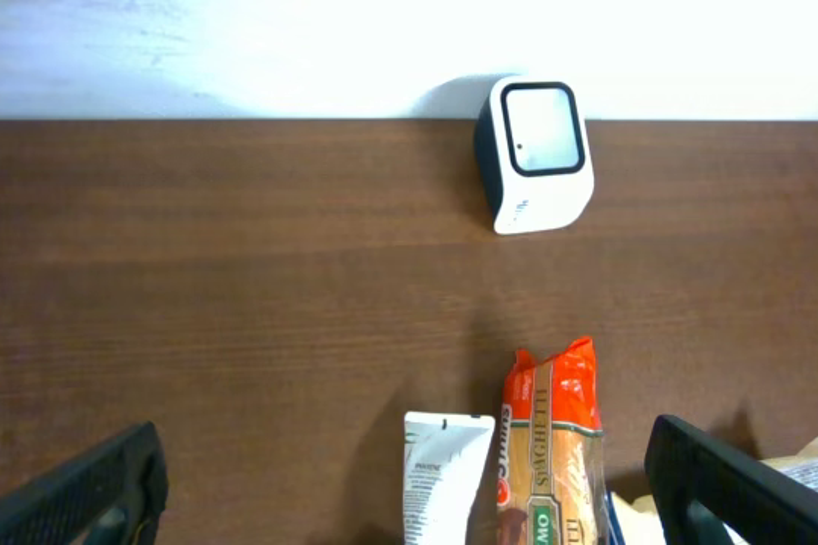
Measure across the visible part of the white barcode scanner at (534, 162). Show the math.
Actual span ≈ 14.5 cm
Opposite edges: (519, 76), (546, 228)
Apparent span = √((546 - 519)² + (228 - 76)²) = 154 px
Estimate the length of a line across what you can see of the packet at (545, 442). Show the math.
Actual span ≈ 7.4 cm
Opposite edges: (501, 444), (601, 440)
Apparent span = √((601 - 501)² + (444 - 440)²) = 100 px
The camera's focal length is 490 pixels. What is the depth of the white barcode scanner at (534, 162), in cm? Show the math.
Distance = focal length · actual span / apparent span = 490 · 14.5 / 154 = 46.1 cm
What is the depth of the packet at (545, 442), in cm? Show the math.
Distance = focal length · actual span / apparent span = 490 · 7.4 / 100 = 36.3 cm
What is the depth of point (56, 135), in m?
0.45
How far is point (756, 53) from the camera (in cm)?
50.6
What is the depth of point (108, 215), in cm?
42.8
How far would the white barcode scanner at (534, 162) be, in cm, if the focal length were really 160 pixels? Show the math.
Distance = focal length · actual span / apparent span = 160 · 14.5 / 154 = 15.1 cm
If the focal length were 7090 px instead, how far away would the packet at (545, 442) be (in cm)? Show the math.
Distance = focal length · actual span / apparent span = 7090 · 7.4 / 100 = 524.7 cm
